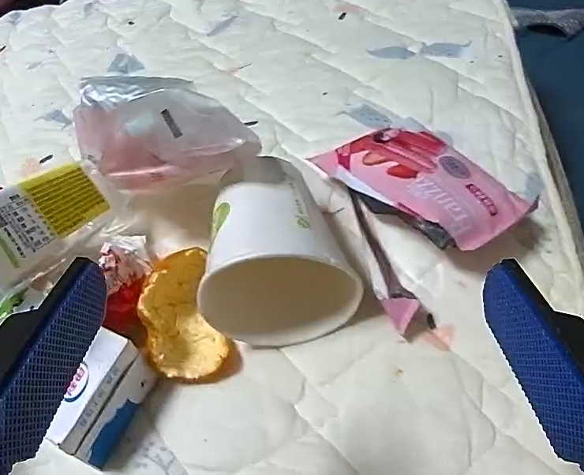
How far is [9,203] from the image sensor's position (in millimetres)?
196

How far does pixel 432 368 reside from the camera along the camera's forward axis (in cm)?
22.6

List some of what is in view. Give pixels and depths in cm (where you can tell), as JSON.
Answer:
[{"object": "milk carton", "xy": [102, 401], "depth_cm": 20.2}, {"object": "white quilt", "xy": [291, 448], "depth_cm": 21.3}, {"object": "orange peel", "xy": [181, 322], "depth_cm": 25.1}, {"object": "pink wrapper", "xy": [433, 184], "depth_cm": 24.3}, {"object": "tipped white paper cup", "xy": [275, 259], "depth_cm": 20.5}, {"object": "clear plastic bag", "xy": [165, 125]}]

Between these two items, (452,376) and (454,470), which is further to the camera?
(452,376)

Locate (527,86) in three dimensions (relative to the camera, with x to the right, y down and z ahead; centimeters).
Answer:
(19.3, -11.5, 35.0)

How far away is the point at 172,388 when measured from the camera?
23.9 cm

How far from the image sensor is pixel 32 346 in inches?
3.22

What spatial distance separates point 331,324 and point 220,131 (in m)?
0.111

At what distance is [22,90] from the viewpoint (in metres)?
0.477

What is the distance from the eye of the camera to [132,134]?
0.233m

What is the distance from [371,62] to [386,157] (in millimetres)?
169

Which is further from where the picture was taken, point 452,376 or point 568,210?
point 568,210

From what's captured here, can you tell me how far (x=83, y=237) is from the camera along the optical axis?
237mm

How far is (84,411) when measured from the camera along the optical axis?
0.633 feet

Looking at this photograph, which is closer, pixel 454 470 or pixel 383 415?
pixel 454 470

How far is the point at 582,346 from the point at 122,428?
21.1 centimetres

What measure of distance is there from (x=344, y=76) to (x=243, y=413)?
0.283 metres

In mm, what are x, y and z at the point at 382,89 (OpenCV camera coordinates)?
(73, -117, 371)
